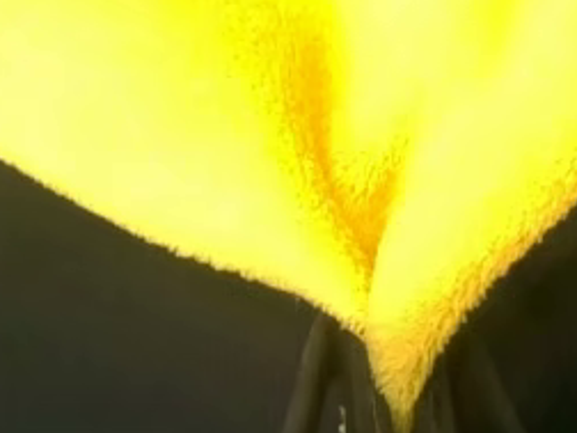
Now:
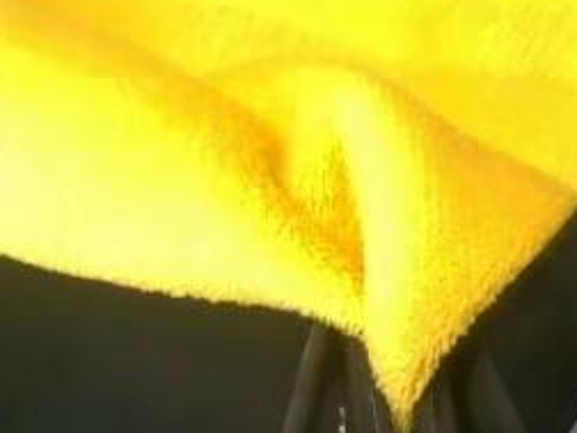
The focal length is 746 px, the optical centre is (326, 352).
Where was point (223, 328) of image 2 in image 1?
[146, 288]
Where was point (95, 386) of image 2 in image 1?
out of view
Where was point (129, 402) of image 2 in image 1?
out of view
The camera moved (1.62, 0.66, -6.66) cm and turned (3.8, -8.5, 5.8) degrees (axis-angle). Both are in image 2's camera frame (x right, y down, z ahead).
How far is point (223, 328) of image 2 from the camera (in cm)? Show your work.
In image 1: (146, 288)
Lens distortion: small
With the camera's turn undone = (146, 288) rotated by (-3.8, 8.5, -5.8) degrees = (257, 351)
Parallax in x = 257 - 223 = 34 px
Pixels from centre = 257 - 326 = -69 px
Depth = (focal length * move right - pixels from centre * move ahead) / parallax = (746 * 1.62 - (-69) * (-6.66)) / 34 = (1208.52 - 459.54) / 34 = 748.98 / 34 = 22.0 cm
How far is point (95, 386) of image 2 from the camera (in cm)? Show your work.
In image 1: out of view, so can't triangulate
Estimated depth: about 23.4 cm
